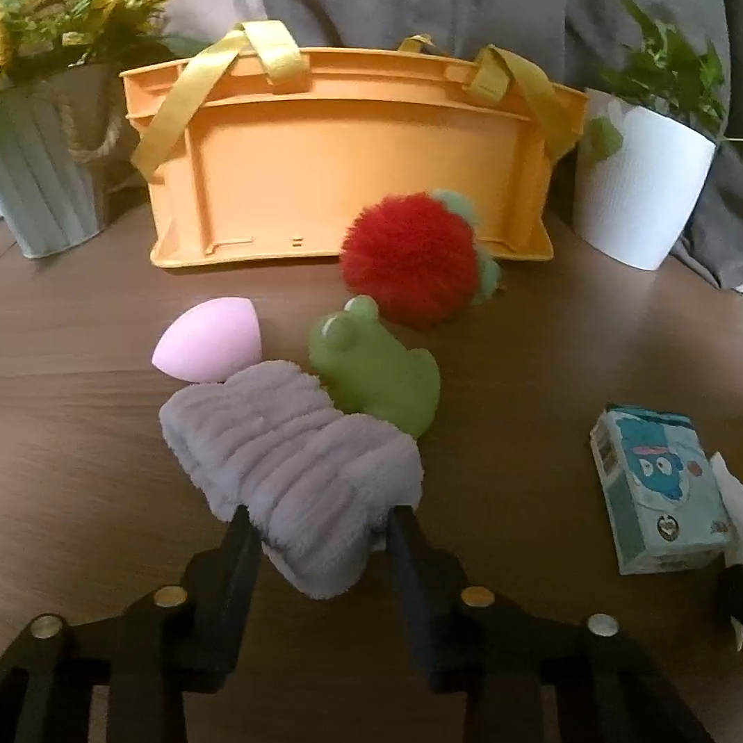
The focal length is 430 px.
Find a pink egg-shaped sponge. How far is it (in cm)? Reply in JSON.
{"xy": [211, 342], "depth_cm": 17.7}
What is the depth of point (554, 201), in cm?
41.0
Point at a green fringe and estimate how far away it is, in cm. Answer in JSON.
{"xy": [458, 206], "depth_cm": 20.8}
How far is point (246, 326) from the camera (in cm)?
17.7
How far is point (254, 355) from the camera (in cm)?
18.1
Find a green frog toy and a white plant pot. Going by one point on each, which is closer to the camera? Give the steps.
Green frog toy: pixel (375, 371), depth ≈ 15.9 cm
White plant pot: pixel (641, 171), depth ≈ 24.3 cm
Depths: 15.9 < 24.3
Answer: green frog toy
